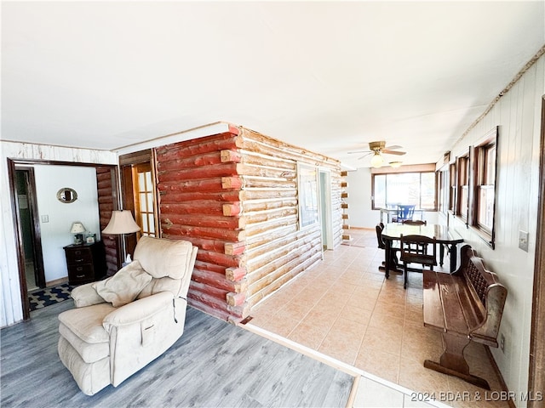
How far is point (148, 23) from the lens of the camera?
109cm

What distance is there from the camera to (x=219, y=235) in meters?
2.95

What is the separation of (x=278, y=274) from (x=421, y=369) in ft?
6.74

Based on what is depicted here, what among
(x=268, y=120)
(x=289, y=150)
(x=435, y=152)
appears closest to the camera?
(x=268, y=120)

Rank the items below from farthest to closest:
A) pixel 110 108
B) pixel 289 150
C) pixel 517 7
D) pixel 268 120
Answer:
pixel 289 150
pixel 268 120
pixel 110 108
pixel 517 7

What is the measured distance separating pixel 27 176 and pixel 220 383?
15.3 feet

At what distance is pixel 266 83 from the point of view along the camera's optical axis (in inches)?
69.0

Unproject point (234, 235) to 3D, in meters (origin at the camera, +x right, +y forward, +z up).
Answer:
(-0.46, 2.82, -0.38)

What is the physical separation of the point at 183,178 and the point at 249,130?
3.81ft

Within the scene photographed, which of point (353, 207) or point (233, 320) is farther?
point (353, 207)

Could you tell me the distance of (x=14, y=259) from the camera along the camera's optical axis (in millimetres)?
3041

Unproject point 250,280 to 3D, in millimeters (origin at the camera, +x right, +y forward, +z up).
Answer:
(-287, 3078, -1007)

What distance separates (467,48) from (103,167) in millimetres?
4842

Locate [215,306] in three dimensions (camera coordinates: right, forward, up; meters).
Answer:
(-0.74, 3.05, -1.34)

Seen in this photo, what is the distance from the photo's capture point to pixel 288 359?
2229 millimetres

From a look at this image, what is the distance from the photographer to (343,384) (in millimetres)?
1916

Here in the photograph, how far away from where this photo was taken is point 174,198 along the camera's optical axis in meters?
3.42

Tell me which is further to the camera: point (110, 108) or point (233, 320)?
point (233, 320)

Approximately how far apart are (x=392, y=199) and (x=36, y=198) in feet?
31.0

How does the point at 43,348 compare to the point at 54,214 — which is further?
the point at 54,214

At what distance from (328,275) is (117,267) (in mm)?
3931

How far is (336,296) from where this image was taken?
3.47 m

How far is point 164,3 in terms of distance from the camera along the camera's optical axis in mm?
987
